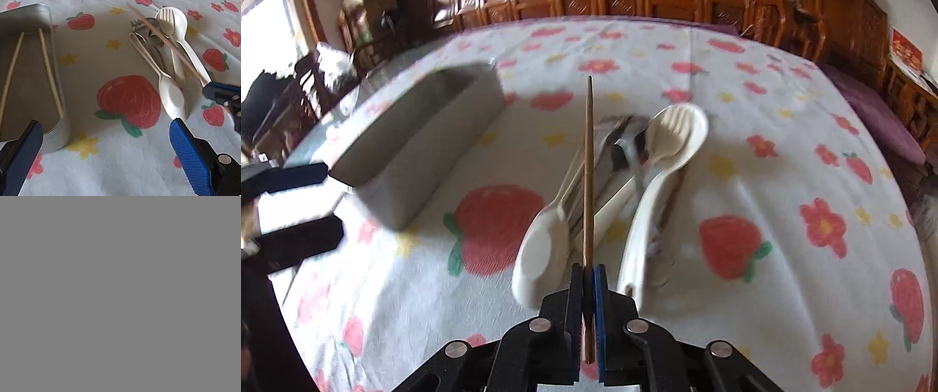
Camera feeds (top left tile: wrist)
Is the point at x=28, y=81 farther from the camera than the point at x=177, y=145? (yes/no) Yes.
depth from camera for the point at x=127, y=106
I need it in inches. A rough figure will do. 9 in.
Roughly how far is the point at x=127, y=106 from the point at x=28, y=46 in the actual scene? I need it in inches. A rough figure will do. 7 in.
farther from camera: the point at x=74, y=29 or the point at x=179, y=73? The point at x=74, y=29.
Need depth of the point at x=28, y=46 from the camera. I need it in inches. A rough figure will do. 10 in.
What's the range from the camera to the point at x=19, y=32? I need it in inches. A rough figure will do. 11 in.
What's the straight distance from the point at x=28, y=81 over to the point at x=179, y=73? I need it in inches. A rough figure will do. 8 in.
